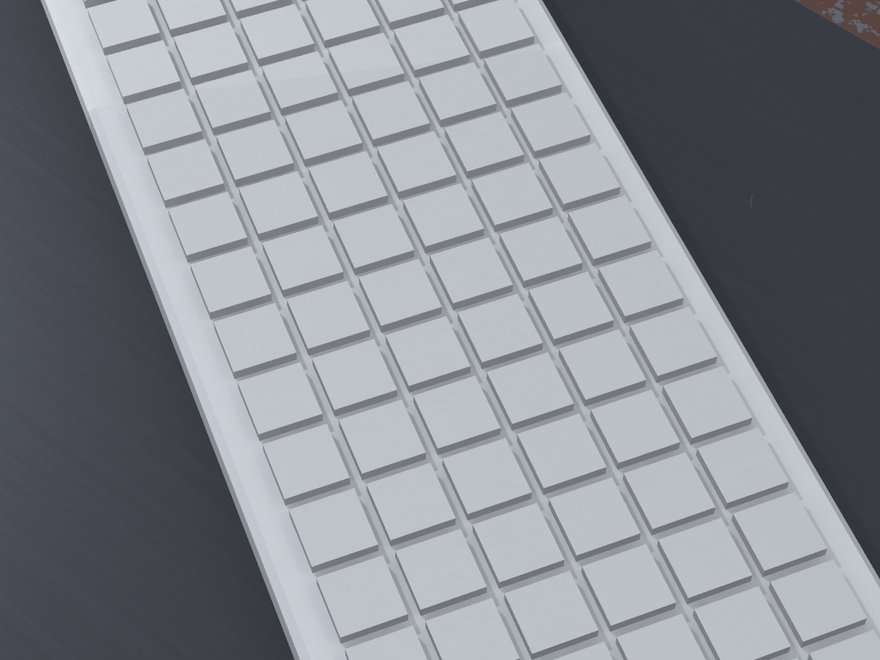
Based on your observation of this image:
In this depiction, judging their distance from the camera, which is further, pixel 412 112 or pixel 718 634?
pixel 412 112

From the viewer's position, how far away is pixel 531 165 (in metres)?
0.529

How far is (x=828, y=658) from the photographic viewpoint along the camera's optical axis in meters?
0.444

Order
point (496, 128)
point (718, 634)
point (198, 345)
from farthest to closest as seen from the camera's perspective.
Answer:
point (496, 128), point (198, 345), point (718, 634)

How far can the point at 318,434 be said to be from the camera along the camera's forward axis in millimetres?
477

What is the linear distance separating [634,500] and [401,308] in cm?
7.6

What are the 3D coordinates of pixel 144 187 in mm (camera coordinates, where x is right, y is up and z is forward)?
(-77, 37, 524)

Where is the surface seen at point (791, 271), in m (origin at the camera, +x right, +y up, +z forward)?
(0.092, 0.015, 0.527)

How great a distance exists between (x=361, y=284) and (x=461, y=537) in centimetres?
7.6

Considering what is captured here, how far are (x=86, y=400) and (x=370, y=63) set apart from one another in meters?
0.121

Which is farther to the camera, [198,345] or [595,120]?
[595,120]

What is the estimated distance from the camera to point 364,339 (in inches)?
19.54

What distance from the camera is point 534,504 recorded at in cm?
46.6

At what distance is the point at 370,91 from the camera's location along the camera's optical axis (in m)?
0.544

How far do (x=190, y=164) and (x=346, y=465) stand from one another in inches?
3.91

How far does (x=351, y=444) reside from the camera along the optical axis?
0.475 metres

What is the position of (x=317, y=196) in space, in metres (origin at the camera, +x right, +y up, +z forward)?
(-0.032, 0.035, 0.523)

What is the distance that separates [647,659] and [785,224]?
5.67 inches

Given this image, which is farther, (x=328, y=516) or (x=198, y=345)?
(x=198, y=345)

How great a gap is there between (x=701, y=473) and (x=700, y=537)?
0.019 metres

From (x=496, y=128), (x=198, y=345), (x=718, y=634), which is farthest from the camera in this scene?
(x=496, y=128)

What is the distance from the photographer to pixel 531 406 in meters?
0.482

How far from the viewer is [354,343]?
496 mm
